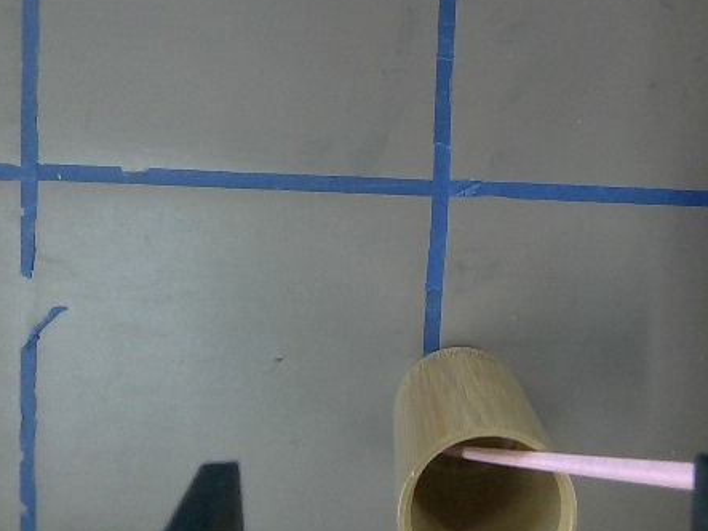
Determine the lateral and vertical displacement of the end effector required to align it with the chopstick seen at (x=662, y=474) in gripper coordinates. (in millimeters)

right: 77 mm, down: 45 mm

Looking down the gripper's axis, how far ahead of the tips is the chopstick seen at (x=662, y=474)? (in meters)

0.096 m

